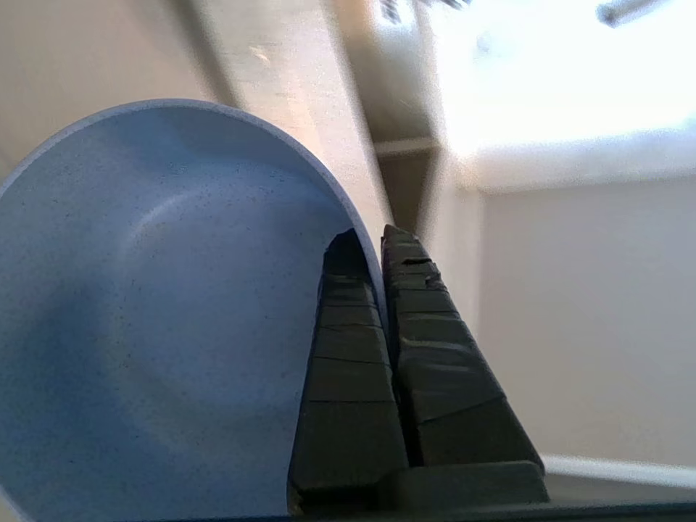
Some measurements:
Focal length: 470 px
Which one is closer to the lens, the light-blue bowl at (150, 320) or the spot at (644, 171), in this image?
the light-blue bowl at (150, 320)
what is distance of the spot at (608, 420) to the camera
Round it.
approximately 58 centimeters
Determine whether the spot at (42, 114) or the spot at (663, 96) is closer to the camera.
the spot at (42, 114)
